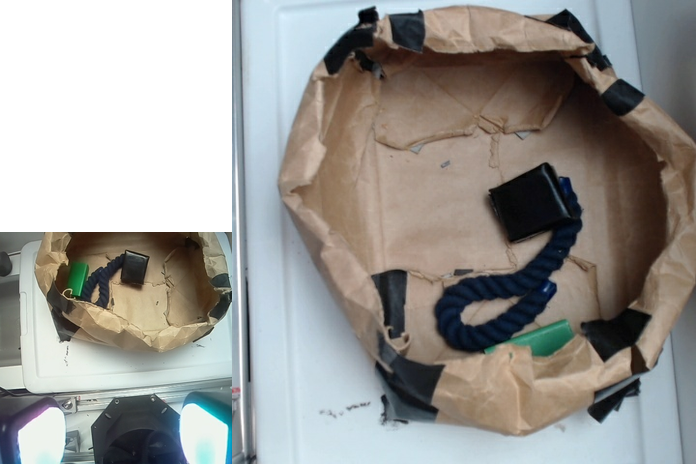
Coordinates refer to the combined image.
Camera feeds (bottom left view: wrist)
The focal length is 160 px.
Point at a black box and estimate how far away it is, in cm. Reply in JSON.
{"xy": [134, 266], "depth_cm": 26.5}
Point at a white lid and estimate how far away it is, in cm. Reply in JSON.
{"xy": [129, 367], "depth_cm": 28.1}
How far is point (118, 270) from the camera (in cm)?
28.9
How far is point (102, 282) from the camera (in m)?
0.281
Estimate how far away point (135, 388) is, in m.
0.280
